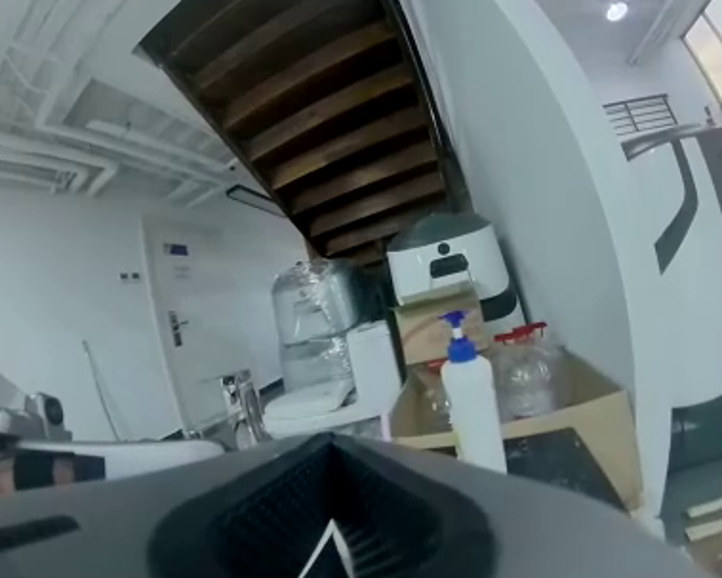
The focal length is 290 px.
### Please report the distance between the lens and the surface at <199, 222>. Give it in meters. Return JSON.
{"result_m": 2.78}

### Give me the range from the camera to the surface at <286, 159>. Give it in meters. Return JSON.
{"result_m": 1.86}

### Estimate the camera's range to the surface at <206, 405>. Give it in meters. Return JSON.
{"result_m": 2.29}

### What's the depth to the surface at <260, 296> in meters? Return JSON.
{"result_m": 3.42}

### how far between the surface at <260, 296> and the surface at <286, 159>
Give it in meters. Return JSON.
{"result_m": 2.00}

